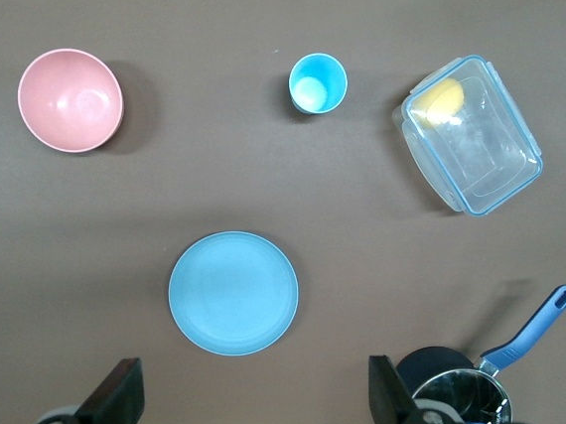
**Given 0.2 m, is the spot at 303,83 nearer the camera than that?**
Nope

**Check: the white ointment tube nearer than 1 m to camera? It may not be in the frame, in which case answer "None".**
None

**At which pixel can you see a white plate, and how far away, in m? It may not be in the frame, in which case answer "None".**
None

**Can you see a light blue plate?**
Yep

